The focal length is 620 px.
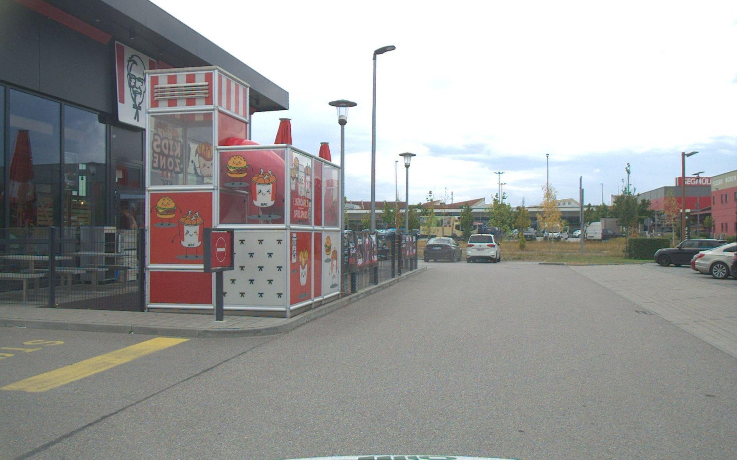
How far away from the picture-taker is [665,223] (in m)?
69.0

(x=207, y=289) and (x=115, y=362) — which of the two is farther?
(x=207, y=289)

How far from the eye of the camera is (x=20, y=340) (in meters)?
7.93

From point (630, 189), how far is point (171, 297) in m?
38.2

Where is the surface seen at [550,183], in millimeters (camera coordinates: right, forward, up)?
(20326, 71766, 4702)

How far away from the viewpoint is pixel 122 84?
16.1 metres

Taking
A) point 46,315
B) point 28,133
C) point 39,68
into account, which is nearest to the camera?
point 46,315

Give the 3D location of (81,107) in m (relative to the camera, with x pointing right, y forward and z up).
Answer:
(-6.99, 14.78, 2.70)

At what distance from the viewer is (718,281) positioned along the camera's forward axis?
21.0 meters

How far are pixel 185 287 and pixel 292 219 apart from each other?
204cm

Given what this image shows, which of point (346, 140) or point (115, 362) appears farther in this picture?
point (346, 140)

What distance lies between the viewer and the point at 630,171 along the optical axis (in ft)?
137

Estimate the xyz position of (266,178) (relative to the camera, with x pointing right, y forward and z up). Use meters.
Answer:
(-1.66, 9.56, 0.71)

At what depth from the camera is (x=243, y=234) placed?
964 centimetres

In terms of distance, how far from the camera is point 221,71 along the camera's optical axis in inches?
390

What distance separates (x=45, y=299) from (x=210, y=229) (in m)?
5.20

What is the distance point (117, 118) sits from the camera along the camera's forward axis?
52.3 ft

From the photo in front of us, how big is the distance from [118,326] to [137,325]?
26 cm

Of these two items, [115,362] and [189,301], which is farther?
[189,301]

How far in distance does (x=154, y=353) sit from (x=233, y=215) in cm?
343

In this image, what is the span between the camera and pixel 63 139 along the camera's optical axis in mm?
14268

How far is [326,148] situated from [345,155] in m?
7.50

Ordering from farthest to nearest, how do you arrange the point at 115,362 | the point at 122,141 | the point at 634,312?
the point at 122,141
the point at 634,312
the point at 115,362
